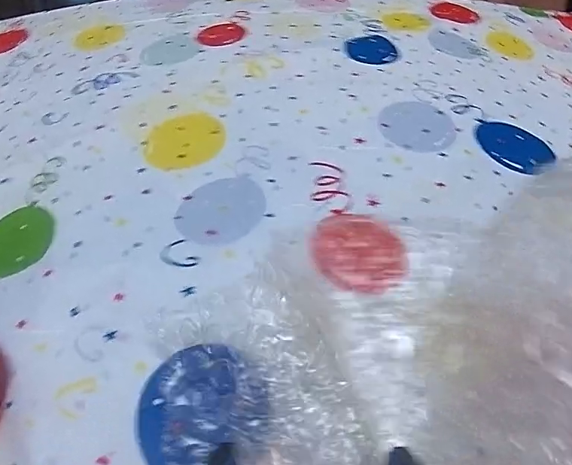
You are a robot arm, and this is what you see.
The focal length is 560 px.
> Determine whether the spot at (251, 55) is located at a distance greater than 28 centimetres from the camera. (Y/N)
Y
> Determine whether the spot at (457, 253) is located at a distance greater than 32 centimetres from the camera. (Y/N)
N
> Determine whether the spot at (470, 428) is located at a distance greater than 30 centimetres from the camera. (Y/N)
N
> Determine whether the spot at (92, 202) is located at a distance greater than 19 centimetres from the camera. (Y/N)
Y
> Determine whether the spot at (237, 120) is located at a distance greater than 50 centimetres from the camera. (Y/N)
N
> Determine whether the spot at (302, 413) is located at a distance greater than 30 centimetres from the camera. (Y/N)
N
